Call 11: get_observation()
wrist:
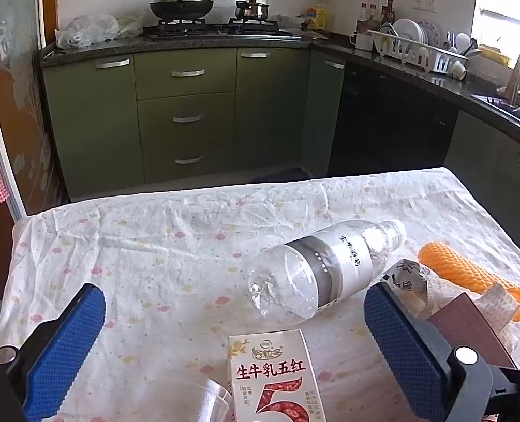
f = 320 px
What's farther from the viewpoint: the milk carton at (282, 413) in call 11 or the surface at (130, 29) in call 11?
surface at (130, 29) in call 11

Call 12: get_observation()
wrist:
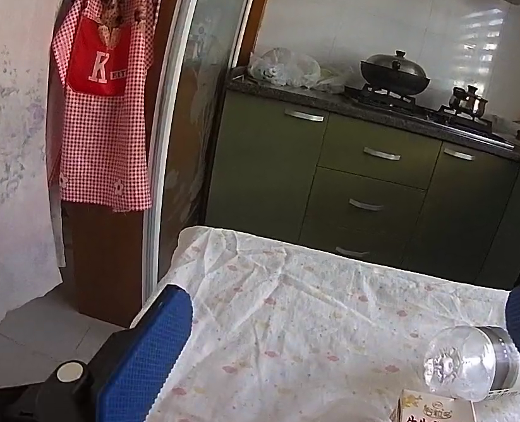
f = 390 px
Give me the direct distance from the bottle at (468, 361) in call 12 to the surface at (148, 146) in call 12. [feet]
2.7

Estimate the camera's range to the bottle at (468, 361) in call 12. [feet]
0.8

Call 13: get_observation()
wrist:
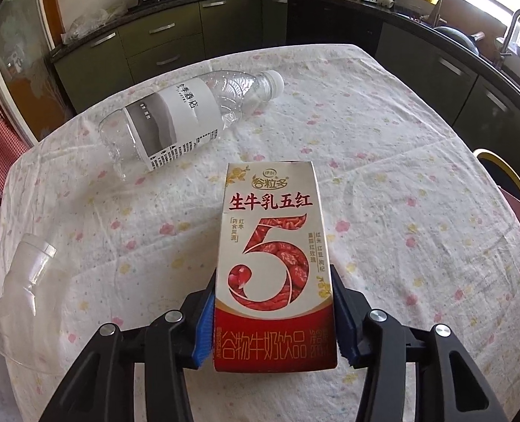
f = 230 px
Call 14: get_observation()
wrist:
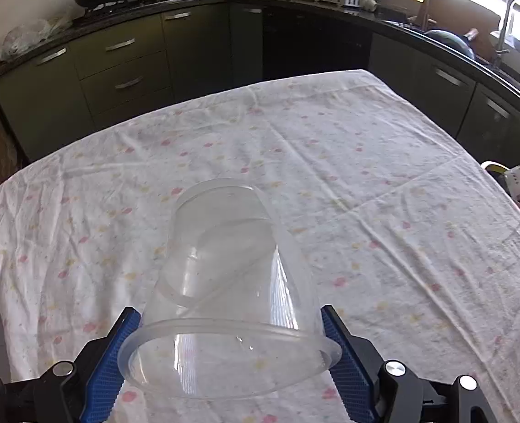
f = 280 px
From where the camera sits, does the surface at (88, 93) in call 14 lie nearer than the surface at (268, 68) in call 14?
yes

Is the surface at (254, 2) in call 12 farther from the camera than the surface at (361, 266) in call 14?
yes

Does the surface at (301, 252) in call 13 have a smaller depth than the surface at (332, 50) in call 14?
yes

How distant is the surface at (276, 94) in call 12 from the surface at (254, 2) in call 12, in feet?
2.0

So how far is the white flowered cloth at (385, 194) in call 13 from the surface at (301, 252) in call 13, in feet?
0.4

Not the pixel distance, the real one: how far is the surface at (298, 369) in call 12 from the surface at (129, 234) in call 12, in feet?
2.7

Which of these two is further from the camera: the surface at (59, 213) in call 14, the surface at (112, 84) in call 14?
surface at (112, 84) in call 14

